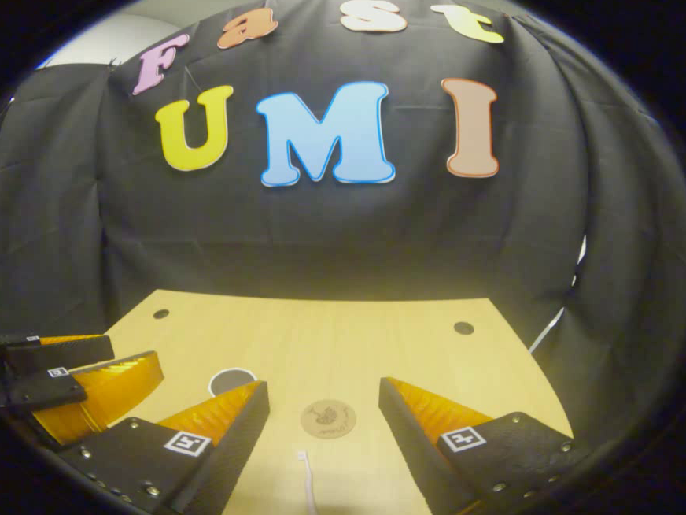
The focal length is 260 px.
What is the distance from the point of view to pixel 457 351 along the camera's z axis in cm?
47.1

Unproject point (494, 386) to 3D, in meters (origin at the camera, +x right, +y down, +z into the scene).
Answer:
(0.288, 0.252, 0.358)

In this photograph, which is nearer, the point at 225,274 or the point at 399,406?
the point at 399,406

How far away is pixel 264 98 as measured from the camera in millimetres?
514

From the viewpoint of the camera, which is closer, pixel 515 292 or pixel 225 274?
pixel 515 292

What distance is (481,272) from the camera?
630mm

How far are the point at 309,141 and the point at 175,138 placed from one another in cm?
43.8

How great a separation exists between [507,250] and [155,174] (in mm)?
1075

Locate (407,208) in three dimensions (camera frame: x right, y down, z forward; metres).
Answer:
(0.149, -0.131, 0.578)

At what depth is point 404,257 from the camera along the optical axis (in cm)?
64.1

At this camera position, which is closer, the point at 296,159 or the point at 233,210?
the point at 296,159

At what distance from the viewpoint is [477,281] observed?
0.644m

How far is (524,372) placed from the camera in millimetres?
373

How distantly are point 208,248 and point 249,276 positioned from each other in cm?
16.9

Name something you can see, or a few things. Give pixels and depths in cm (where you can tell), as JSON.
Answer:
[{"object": "round brown coaster", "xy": [328, 419], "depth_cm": 32.9}, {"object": "cup", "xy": [230, 379]}, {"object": "white toothbrush", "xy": [308, 487]}]

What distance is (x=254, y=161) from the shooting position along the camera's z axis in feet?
1.933

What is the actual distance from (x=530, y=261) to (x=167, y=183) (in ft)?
3.605

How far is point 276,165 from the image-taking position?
581mm
